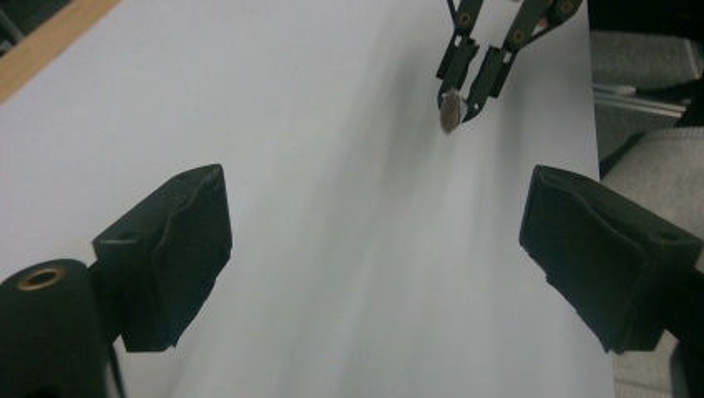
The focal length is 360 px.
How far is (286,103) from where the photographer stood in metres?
0.31

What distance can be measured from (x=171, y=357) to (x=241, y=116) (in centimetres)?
18.9

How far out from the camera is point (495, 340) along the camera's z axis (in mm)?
201

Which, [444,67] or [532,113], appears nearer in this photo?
[444,67]

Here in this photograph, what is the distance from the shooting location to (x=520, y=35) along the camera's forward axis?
0.585ft

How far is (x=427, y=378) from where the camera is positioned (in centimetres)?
19.1

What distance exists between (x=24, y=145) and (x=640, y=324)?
0.41 metres

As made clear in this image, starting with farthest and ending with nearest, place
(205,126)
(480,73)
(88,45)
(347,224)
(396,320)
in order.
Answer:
(88,45)
(205,126)
(347,224)
(396,320)
(480,73)

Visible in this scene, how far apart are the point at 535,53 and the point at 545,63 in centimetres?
1.5

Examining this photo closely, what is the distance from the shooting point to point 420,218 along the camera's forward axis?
9.64 inches

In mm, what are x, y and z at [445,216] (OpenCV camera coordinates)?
(64, 12, 245)

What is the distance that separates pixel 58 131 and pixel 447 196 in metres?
0.33

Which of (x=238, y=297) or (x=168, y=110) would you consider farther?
(x=168, y=110)

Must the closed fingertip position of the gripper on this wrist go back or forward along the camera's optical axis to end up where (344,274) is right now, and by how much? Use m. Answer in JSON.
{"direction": "forward", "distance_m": 0.118}

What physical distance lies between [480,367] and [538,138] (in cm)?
17.8

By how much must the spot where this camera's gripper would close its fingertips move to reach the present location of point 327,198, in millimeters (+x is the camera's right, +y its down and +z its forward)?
(-22, 4, 149)

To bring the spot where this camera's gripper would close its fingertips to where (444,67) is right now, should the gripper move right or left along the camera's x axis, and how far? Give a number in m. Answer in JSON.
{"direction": "right", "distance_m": 0.045}

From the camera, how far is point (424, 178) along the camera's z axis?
26.2cm

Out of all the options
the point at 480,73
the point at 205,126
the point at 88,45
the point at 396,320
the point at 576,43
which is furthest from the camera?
the point at 88,45

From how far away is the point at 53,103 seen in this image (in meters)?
0.32

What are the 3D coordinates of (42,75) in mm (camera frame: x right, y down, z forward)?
(-300, -120, 347)

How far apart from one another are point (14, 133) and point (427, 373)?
14.90 inches

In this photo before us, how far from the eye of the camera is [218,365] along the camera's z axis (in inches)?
7.86

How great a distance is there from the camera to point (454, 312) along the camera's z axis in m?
0.21

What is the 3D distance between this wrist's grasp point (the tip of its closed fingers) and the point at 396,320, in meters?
0.13

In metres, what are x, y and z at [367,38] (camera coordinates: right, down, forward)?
(0.016, -0.158, 0.354)

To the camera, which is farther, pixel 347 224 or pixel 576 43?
pixel 576 43
